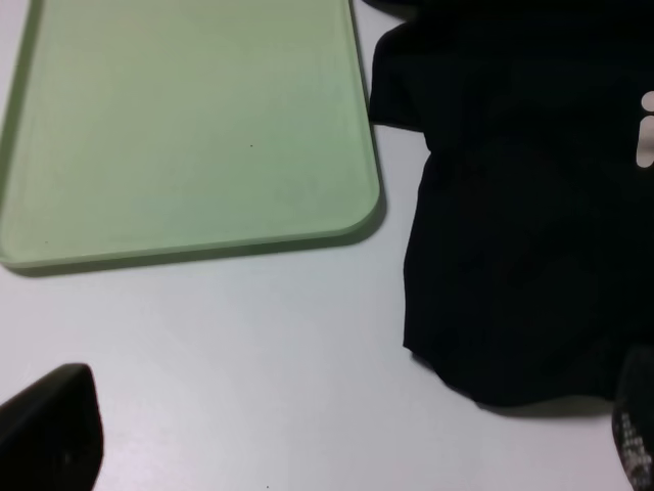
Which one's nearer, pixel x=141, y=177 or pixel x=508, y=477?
Pixel x=508, y=477.
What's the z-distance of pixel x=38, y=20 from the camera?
52.5 centimeters.
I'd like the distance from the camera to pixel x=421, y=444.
33.4 centimeters.
